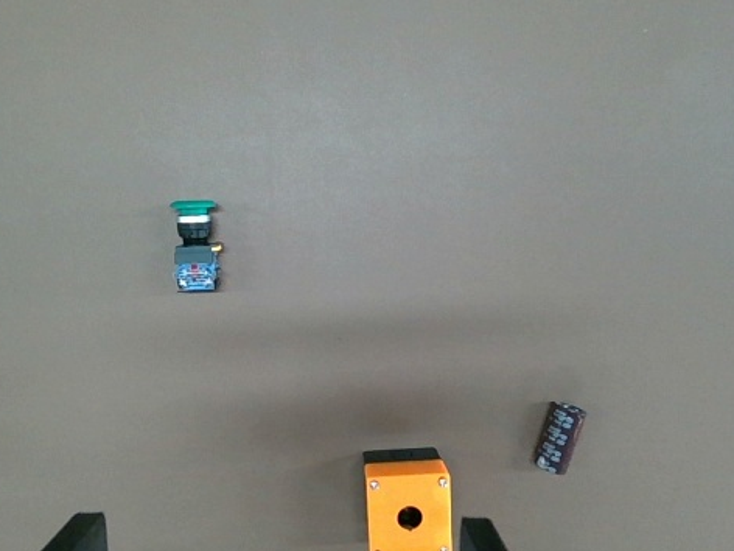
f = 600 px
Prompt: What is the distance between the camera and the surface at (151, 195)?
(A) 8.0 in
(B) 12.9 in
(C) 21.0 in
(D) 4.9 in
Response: C

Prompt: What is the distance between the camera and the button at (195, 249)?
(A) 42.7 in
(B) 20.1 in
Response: B

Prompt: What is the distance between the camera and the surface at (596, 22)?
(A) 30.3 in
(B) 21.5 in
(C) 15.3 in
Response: B

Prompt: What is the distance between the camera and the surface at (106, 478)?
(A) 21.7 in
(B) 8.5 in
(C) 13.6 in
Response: A

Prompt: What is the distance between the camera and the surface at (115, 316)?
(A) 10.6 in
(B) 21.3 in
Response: B

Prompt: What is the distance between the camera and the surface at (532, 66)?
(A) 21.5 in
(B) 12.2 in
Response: A

